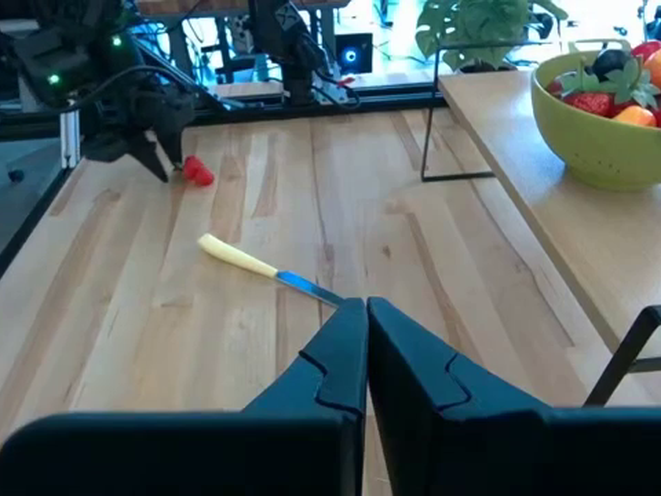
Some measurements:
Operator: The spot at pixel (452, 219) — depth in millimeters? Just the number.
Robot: 555
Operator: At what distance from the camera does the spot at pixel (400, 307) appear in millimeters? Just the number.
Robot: 452
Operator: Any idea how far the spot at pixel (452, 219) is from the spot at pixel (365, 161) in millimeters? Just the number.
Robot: 177
